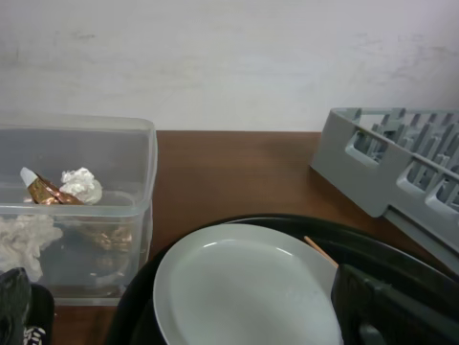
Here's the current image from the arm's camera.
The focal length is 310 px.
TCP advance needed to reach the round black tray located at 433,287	16.4 cm
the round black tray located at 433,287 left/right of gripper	right
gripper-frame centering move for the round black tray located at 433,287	right: 25.8 cm, down: 17.3 cm
